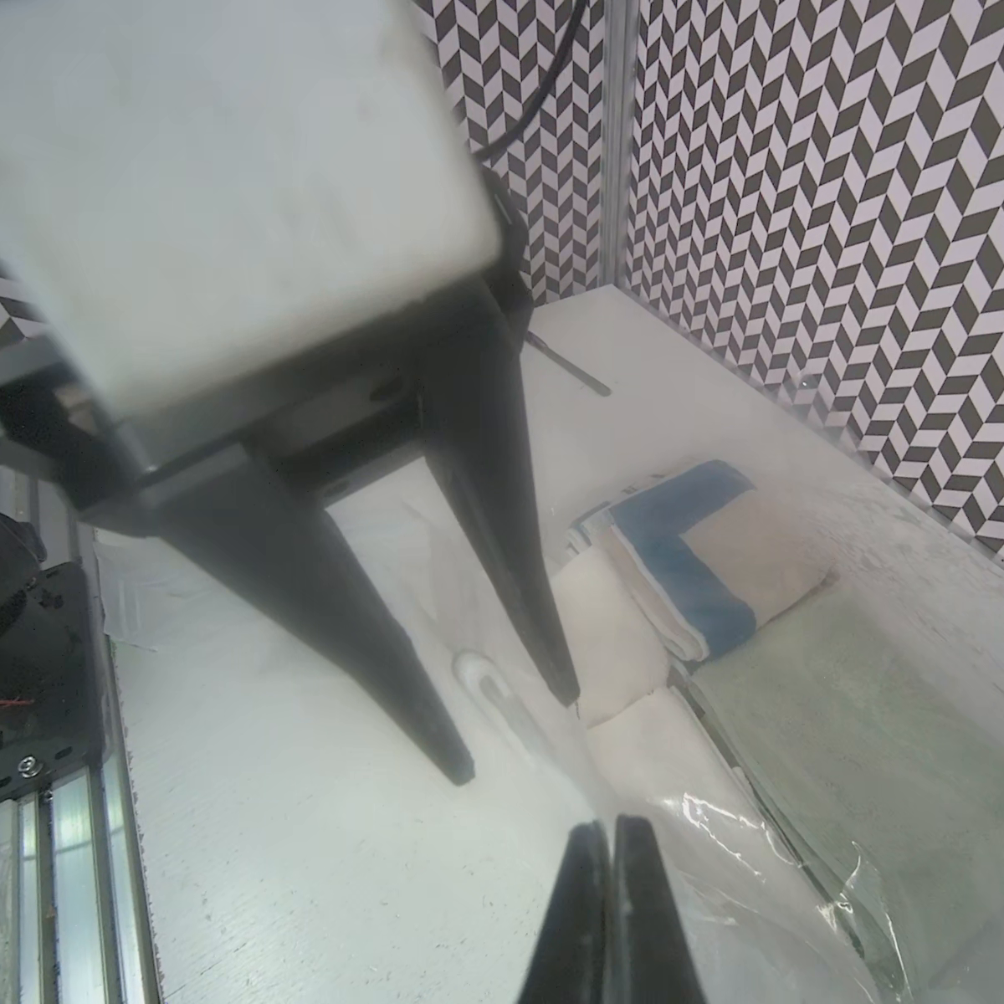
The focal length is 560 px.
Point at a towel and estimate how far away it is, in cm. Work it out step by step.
Pixel: (714, 562)
Edge pixels: (659, 480), (761, 624)
Apparent size = √((761 - 659)² + (624 - 480)²) = 176 px
Actual size ≈ 16.5 cm
Distance = focal length × actual size / apparent size = 560 × 16.5 / 176 = 52.5 cm
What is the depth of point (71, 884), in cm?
34.0
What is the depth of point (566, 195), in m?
0.758
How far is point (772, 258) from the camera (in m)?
0.621
